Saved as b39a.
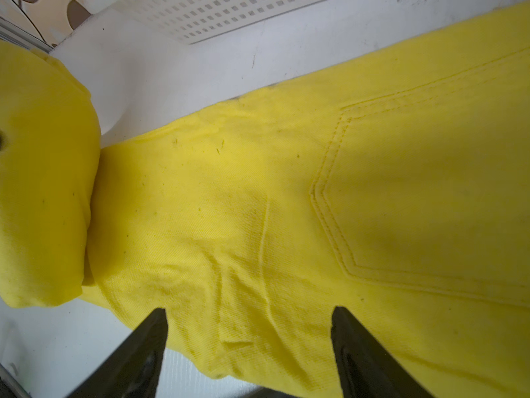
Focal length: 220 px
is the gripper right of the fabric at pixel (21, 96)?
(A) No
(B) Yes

B

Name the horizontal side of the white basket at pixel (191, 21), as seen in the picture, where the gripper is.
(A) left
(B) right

B

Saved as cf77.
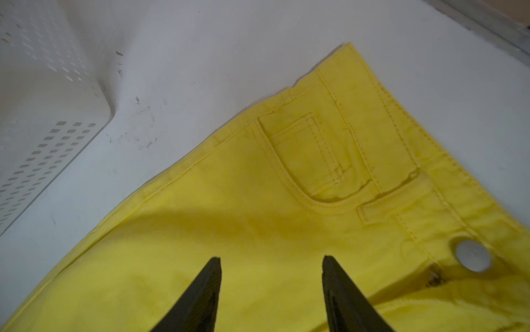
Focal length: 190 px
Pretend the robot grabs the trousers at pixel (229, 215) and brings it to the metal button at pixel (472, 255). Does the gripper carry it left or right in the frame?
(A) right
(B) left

A

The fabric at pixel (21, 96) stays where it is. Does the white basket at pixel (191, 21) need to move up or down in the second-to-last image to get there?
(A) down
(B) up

A

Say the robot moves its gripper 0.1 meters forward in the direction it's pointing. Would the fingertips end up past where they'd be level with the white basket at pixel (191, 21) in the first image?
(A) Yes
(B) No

B

